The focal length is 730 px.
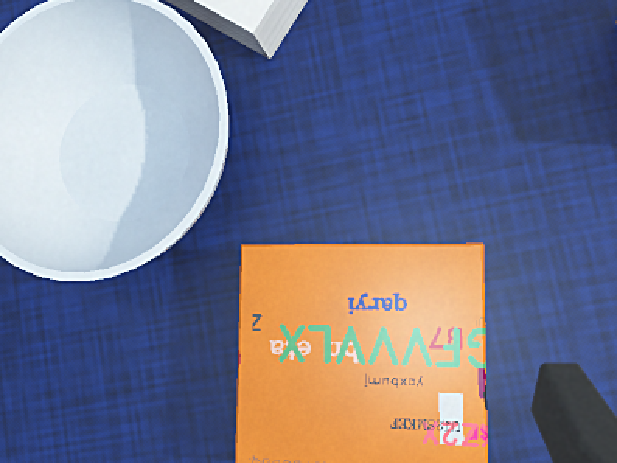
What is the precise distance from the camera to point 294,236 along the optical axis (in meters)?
0.261

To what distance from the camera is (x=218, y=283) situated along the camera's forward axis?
26.4 cm

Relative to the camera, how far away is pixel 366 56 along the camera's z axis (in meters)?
0.265

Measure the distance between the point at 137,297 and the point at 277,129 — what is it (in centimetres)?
8.0

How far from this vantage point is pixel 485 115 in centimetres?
25.5

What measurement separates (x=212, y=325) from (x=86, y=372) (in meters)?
0.051

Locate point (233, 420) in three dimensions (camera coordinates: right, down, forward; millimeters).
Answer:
(-26, 66, 257)

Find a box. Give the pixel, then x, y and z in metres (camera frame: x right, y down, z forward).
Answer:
(362, 362), at (0.016, 0.040, 0.223)

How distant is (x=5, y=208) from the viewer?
0.259m

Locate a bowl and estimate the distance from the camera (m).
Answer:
(90, 135), 0.277 m

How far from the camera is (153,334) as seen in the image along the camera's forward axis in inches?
10.49

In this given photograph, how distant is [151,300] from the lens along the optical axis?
26.8 cm

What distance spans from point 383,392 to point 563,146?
0.103 meters

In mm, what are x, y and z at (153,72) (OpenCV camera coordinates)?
(-58, -59, 271)

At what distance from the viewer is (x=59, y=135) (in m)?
0.278
